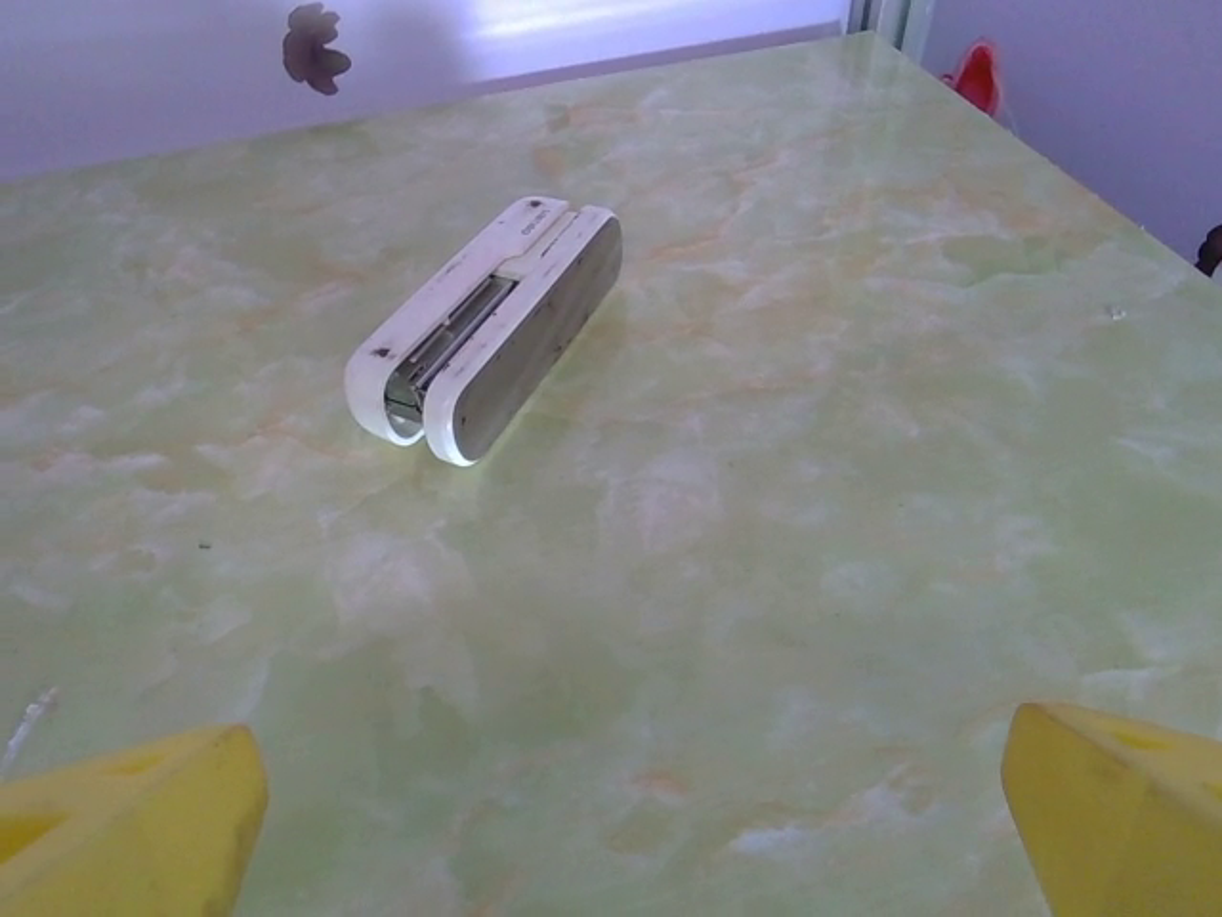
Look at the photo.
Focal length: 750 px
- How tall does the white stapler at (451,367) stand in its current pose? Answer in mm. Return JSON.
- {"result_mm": 29}
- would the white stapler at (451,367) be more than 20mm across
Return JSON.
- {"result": true}
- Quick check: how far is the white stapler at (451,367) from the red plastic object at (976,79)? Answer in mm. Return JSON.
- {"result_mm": 350}
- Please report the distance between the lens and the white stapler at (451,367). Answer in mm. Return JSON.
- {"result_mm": 199}
